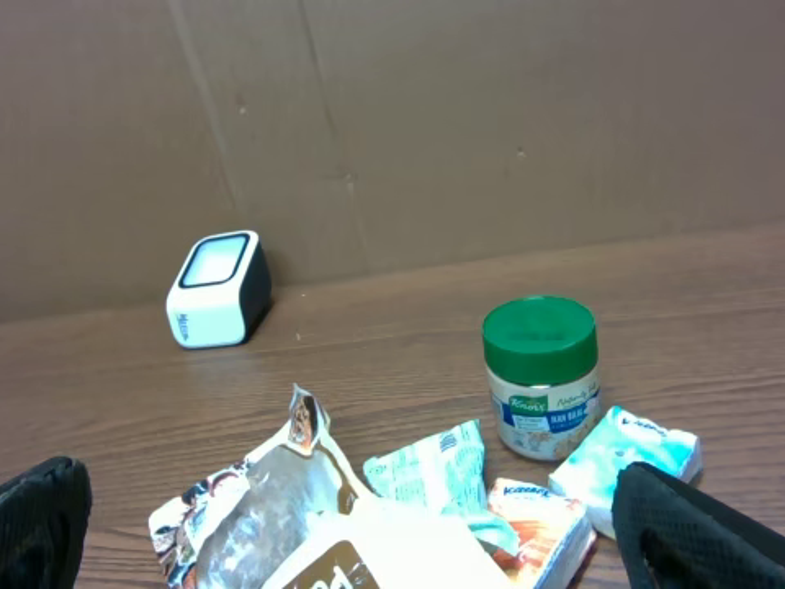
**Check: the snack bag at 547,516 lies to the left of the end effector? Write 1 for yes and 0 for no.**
0

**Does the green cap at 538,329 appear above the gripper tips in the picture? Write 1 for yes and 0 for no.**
1.

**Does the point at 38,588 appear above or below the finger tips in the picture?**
In the picture, the point at 38,588 is below the finger tips.

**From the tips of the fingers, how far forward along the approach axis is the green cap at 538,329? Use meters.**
It's 0.206 m.

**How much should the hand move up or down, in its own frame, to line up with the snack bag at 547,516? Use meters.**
The up/down offset of the snack bag at 547,516 from the tool axis, in gripper coordinates, is 0.142 m down.

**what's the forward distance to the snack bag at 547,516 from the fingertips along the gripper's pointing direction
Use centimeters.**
About 12.4 cm along the axis.

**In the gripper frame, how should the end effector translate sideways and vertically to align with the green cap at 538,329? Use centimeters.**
Move the gripper 10.4 cm to the right and 8.0 cm down.

